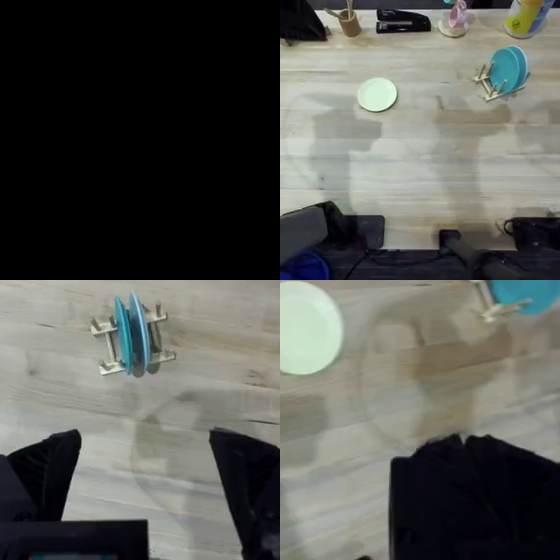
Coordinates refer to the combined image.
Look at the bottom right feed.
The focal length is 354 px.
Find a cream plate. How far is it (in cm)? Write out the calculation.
Position in the image: (297, 325)
Endpoints: (297, 281), (297, 374)
Apparent size = 374 - 281 = 93 px
True size ≈ 11.5 cm
Distance from the camera = focal length * true size / apparent size = 354 * 11.5 / 93 = 43.8 cm
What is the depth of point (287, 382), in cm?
45.0
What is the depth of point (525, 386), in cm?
66.4
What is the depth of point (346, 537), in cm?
50.7
